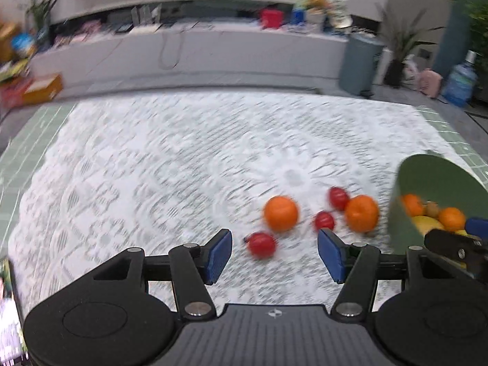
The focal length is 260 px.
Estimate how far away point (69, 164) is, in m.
0.34
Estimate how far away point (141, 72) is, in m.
1.50
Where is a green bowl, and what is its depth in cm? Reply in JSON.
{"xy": [432, 178], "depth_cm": 35.1}
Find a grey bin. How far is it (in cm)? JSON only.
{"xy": [364, 52], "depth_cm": 146.8}
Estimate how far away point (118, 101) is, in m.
0.50
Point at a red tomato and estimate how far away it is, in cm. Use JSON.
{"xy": [339, 198], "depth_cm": 33.9}
